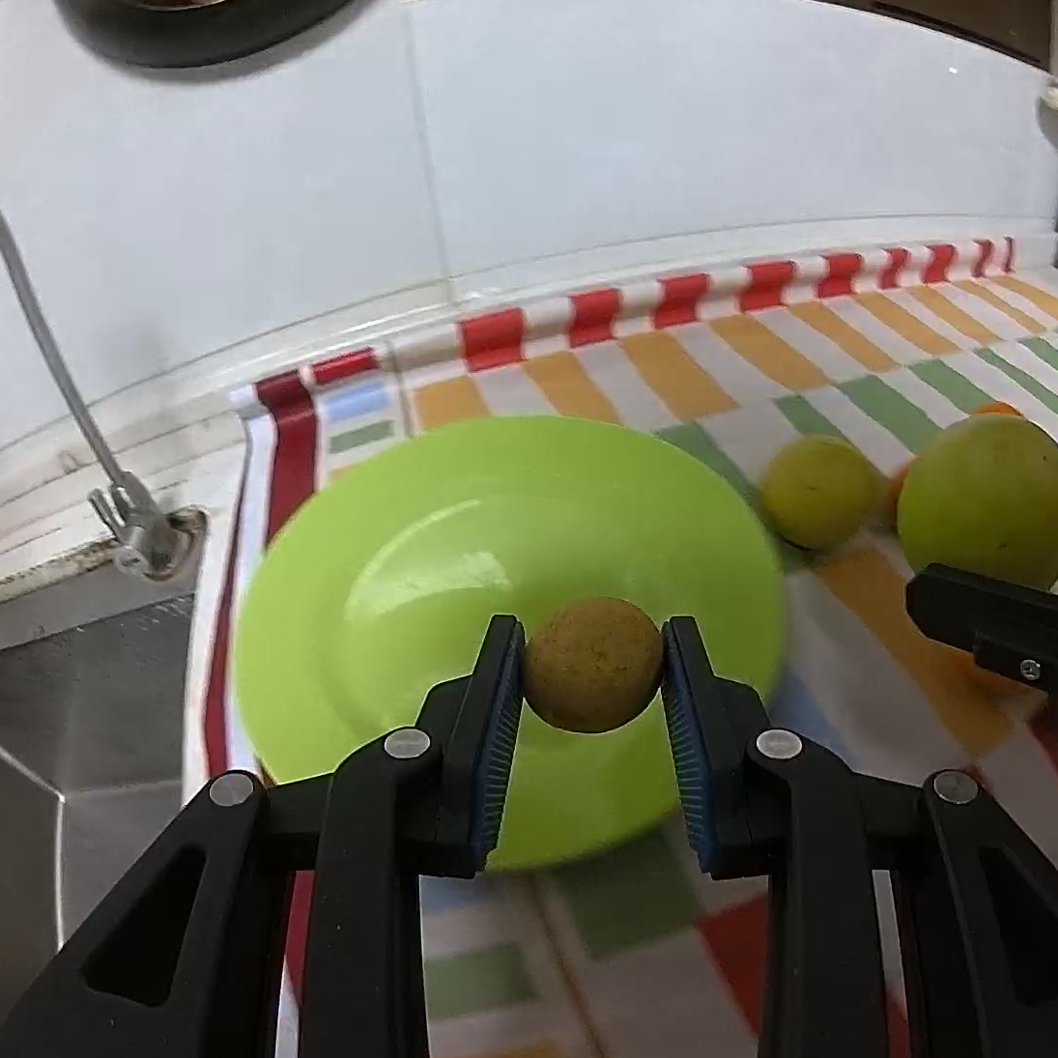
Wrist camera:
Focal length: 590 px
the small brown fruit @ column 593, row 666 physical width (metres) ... 0.026
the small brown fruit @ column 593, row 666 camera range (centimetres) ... 10.2
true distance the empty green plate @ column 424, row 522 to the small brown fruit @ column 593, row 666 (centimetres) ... 18.8
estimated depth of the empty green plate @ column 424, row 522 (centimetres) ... 27.2
